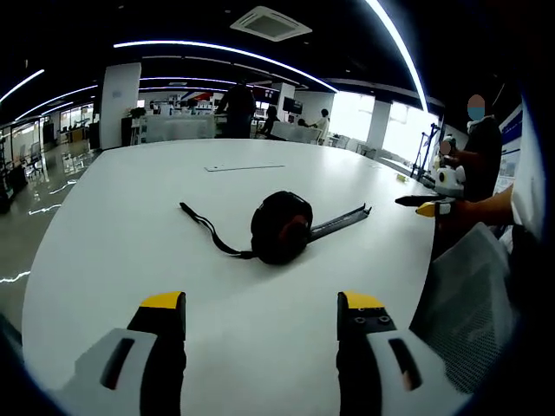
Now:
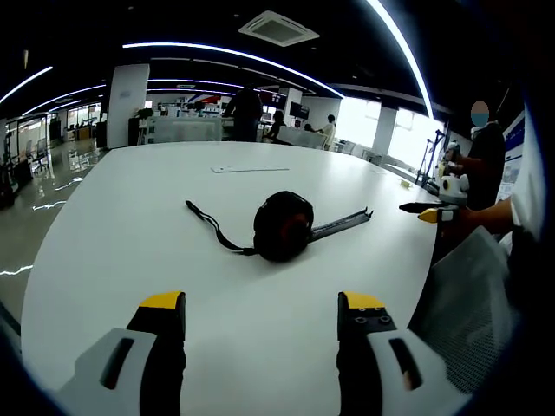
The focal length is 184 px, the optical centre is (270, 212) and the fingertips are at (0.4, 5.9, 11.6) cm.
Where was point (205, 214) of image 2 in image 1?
[201, 216]
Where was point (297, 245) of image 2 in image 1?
[296, 247]
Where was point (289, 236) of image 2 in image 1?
[288, 238]
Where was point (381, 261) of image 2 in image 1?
[380, 259]
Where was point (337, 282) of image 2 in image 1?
[337, 282]
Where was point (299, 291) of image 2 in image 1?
[299, 294]
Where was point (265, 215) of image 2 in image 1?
[263, 217]
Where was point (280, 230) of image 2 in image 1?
[279, 233]
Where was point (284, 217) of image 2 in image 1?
[282, 218]
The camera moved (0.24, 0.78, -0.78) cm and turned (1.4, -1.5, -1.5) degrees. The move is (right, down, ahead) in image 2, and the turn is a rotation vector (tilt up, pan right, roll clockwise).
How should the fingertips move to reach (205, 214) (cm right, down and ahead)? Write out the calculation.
Match in image 1: (201, 216)
Lens distortion: small
Without the rotation = (201, 216) rotated by (-1.4, 1.5, 1.5) degrees = (206, 219)
Shift in y = 219 - 214 = 5 px, too small to triangulate
Estimated depth ~ 30.3 cm
Right of the camera ~ -11.0 cm
Down from the camera ~ 0.3 cm
From the fingertips = (right, down, depth) - fingertips = (-11.0, 0.3, 30.3) - (0.4, 5.9, 11.6) = (-11.4, -5.6, 18.7) cm
Is that point where the fingertips would close? no
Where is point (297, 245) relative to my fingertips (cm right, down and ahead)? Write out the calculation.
Match in image 1: (296, 247)
Lens distortion: small
Without the rotation = (296, 247) rotated by (-1.4, 1.5, 1.5) degrees = (300, 253)
Shift in y = 253 - 245 = 8 px, too small to triangulate
Estimated depth ~ 27.0 cm
Right of the camera ~ 4.1 cm
Down from the camera ~ 5.0 cm
From the fingertips = (right, down, depth) - fingertips = (4.1, 5.0, 27.0) - (0.4, 5.9, 11.6) = (3.7, -0.9, 15.4) cm
Is that point where the fingertips would close? no
